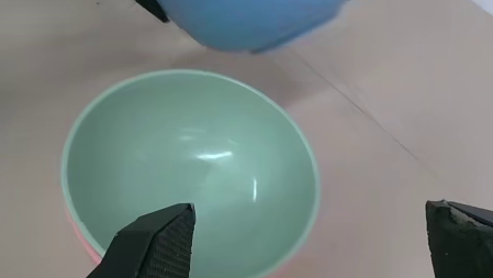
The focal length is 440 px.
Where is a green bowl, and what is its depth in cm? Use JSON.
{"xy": [170, 136], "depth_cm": 27.6}
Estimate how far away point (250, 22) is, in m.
0.244
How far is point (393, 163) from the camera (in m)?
0.386
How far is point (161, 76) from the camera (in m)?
0.251
